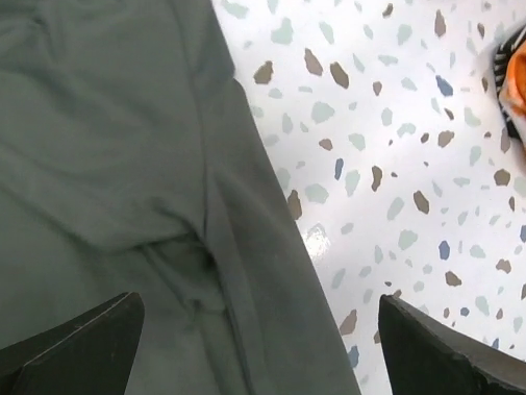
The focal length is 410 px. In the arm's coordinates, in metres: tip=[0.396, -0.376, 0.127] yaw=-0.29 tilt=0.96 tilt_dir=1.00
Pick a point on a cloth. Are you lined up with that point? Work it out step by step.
Cloth: at (106, 172)
Spot straight below the gripper: (201, 285)
Offset right in the image ≈ -0.055 m
Offset up in the image ≈ 0.064 m
Image right, in the arm's axes = (cos(yaw), sin(yaw)) = (cos(-0.29), sin(-0.29)) = (0.958, -0.286)
Image up, in the arm's axes = (-sin(yaw), cos(yaw)) = (0.286, 0.958)
Move = offset right × image right + offset up × image up = -0.055 × (0.958, -0.286) + 0.064 × (0.286, 0.958) = (-0.034, 0.077) m
Goal = tip + move = (0.396, -0.376) + (-0.034, 0.077) = (0.362, -0.299) m
Length of the move = √((-0.034)² + 0.077²) = 0.084 m
Lined up (within 0.02 m)? 0.084 ≥ 0.02, so no
